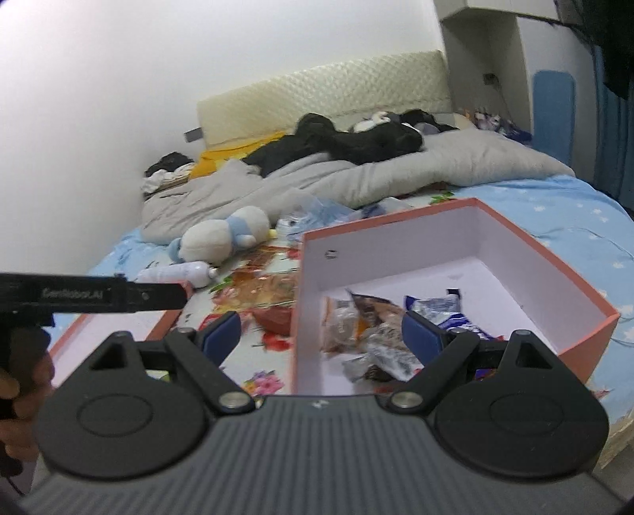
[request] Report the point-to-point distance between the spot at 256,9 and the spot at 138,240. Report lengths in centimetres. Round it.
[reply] The spot at 138,240 lies at a distance from the spot at 256,9 of about 184cm.
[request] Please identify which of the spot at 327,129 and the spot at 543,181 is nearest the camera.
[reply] In the comparison between the spot at 327,129 and the spot at 543,181, the closer to the camera is the spot at 543,181.
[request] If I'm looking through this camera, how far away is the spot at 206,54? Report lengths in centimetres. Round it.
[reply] The z-distance from the camera to the spot at 206,54 is 178cm.
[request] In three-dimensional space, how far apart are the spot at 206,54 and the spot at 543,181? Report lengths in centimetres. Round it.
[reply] A straight line from the spot at 206,54 to the spot at 543,181 would be 229cm long.
